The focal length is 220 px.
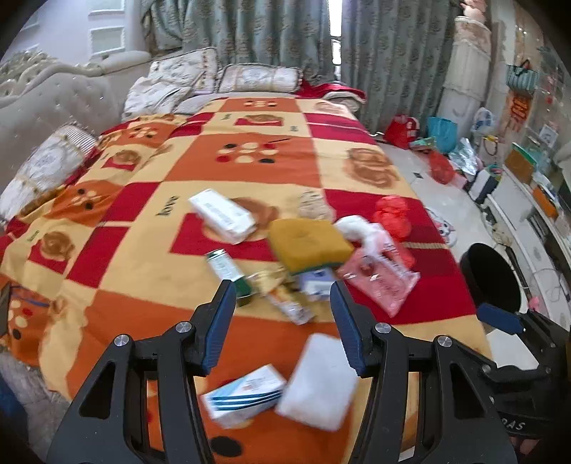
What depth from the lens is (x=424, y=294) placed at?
25.8 cm

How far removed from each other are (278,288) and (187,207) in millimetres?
224

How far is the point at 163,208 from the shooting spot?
354 mm

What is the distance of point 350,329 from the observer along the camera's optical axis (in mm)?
83

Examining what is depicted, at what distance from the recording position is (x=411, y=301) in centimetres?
25.1

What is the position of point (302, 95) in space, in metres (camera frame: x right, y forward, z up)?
(0.143, 1.366, 0.998)

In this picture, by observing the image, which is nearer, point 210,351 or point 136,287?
point 210,351

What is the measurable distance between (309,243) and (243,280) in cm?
8.4

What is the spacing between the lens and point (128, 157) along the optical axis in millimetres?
694

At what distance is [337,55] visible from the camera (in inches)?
57.49

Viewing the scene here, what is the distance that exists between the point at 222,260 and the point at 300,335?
0.417 feet

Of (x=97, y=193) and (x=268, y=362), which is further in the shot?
(x=97, y=193)

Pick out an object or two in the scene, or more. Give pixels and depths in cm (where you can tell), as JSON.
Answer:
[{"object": "yellow sponge", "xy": [309, 245], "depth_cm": 23.8}, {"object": "red bag", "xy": [393, 214], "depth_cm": 30.2}, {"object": "white packet", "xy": [223, 216], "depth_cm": 31.6}, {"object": "tufted headboard", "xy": [54, 93]}, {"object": "pink plastic bag", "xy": [380, 275], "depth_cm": 25.8}, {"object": "green box", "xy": [228, 271], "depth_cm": 24.9}]

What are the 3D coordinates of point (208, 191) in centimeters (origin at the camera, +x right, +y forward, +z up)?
(-12.7, 35.9, 7.2)

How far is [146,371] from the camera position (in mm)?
63

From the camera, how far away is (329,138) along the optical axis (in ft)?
1.937

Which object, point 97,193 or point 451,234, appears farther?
point 451,234

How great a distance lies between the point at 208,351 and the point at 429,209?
116.4cm
